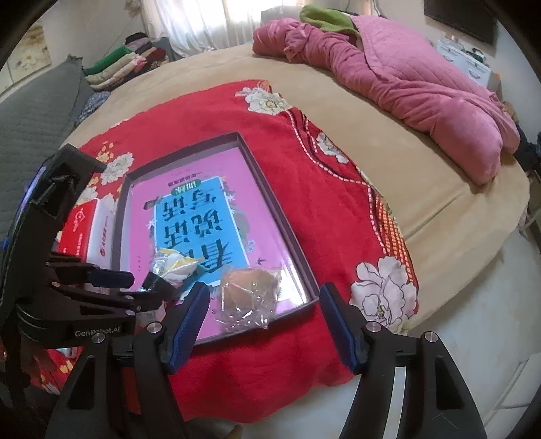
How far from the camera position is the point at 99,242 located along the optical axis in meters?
0.202

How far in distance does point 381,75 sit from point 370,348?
61.2 cm

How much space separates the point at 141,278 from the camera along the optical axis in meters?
0.237

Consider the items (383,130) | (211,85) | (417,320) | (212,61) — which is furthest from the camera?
(212,61)

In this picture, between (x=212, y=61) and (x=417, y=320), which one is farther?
(x=212, y=61)

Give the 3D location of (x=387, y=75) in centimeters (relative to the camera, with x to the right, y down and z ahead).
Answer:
(31.8, -41.0, 36.4)

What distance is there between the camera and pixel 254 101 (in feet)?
1.422

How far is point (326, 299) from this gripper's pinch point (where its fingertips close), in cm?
4.0

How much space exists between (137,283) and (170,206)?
0.413 ft

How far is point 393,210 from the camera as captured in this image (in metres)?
0.259

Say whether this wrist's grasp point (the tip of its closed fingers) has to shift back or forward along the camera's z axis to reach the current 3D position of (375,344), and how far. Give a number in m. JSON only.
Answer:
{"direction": "back", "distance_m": 0.065}

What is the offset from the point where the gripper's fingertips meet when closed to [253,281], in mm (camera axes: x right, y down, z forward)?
(-13, 8, 50)

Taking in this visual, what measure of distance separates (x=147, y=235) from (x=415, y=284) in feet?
1.198

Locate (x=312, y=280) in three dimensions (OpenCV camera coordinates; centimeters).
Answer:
(4.4, 4.7, 19.2)

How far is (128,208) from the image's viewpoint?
0.299m

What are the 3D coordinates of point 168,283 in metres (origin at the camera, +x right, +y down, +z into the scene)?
(-0.105, 0.056, 0.201)

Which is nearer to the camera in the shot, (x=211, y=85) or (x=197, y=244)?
(x=197, y=244)

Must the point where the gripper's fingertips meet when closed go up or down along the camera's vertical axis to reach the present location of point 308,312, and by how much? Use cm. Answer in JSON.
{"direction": "down", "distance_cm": 4.7}

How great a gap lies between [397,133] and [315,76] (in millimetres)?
420

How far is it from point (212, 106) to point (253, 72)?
385mm

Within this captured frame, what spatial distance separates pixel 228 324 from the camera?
0.164 meters

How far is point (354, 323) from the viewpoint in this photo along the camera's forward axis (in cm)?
7.8

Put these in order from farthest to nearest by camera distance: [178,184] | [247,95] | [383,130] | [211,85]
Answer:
1. [211,85]
2. [247,95]
3. [383,130]
4. [178,184]

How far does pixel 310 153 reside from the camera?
12.78 inches

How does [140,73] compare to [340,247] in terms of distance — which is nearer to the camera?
[340,247]

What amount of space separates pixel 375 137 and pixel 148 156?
488 mm

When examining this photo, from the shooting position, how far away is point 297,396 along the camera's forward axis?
0.176 metres
